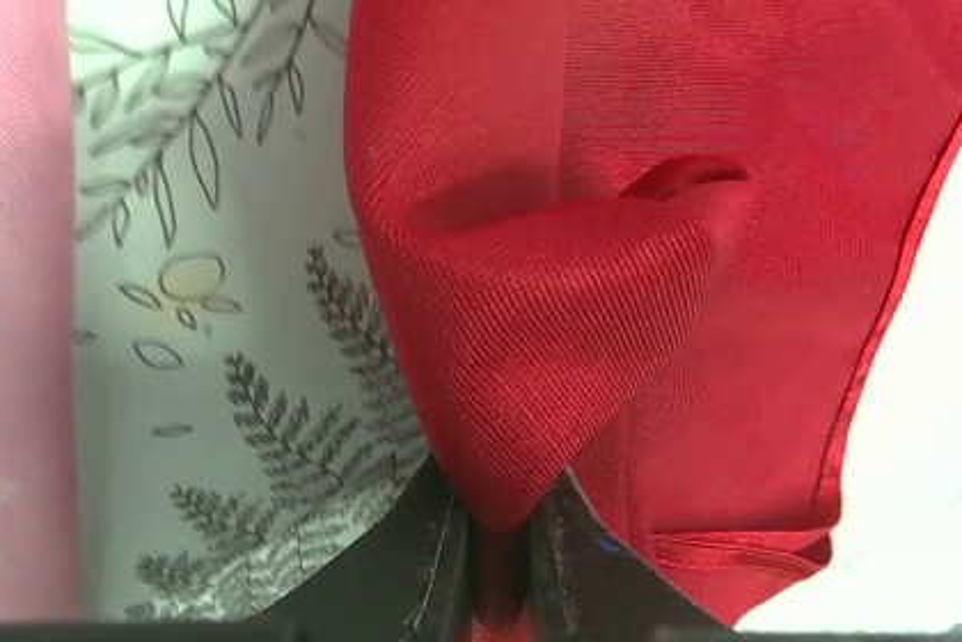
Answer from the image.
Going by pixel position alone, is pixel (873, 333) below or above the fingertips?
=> In the image, pixel (873, 333) is above the fingertips.
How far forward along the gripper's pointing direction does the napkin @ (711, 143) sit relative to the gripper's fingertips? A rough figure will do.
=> Estimated 5 centimetres.
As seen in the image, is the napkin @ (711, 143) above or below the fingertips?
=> The napkin @ (711, 143) appears above the fingertips in the image.
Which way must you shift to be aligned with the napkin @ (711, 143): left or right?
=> Right, no doubt.
